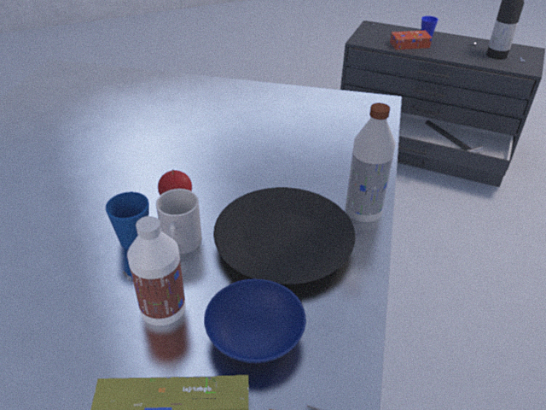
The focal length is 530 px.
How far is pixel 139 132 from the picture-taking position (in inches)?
44.78

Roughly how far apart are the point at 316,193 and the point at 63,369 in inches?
19.54

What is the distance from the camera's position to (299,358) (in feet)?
2.351

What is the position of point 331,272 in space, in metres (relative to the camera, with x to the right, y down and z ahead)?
(0.088, 0.101, 0.807)

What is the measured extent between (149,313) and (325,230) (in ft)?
1.070

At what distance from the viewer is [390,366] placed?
1.706 meters

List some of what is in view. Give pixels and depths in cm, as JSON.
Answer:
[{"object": "bowl", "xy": [254, 320], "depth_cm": 75.7}, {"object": "cup", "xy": [127, 209], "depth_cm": 87.5}, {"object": "bottle", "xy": [370, 166], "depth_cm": 85.5}, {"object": "plate", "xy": [284, 235], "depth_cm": 89.4}]

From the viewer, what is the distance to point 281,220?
92.2cm

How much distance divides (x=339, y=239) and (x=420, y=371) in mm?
1005

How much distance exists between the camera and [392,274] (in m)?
2.006

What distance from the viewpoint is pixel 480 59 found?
2.348 metres

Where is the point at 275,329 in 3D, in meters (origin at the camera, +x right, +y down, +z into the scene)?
(0.003, 0.173, 0.747)

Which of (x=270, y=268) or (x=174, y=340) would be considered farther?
(x=270, y=268)

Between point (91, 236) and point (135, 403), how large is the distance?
35.5cm

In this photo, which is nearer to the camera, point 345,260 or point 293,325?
point 293,325

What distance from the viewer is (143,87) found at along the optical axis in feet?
4.246

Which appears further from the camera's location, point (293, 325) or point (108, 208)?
point (108, 208)

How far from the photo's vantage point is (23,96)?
4.118 feet
